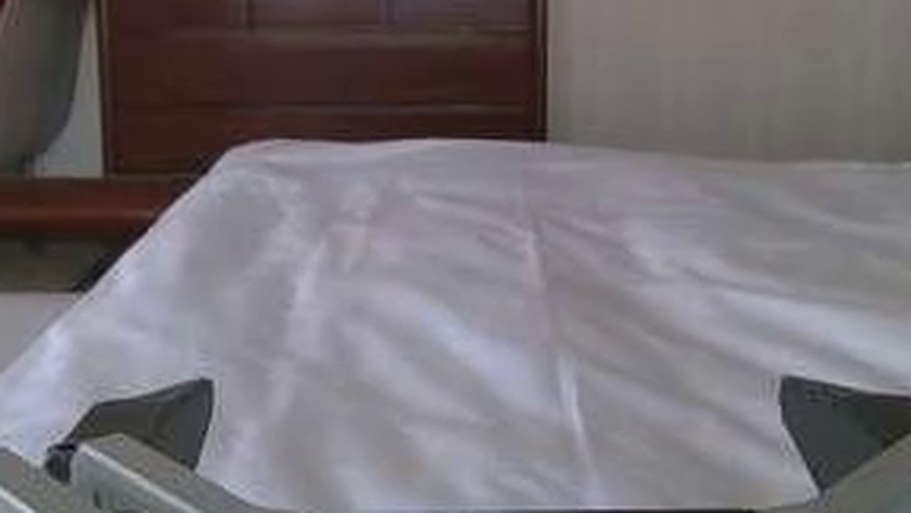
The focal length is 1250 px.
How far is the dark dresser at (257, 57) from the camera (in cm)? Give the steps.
Actual size ≈ 112.1 cm
Endpoints: (99, 57), (545, 57)
Size in pixels = 545 - 99 = 446 px
Distance from the camera = focal length * actual size / size in pixels = 1250 * 112.1 / 446 = 314.2 cm
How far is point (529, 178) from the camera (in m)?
1.49
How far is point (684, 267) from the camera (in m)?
1.11
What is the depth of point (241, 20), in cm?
313.1
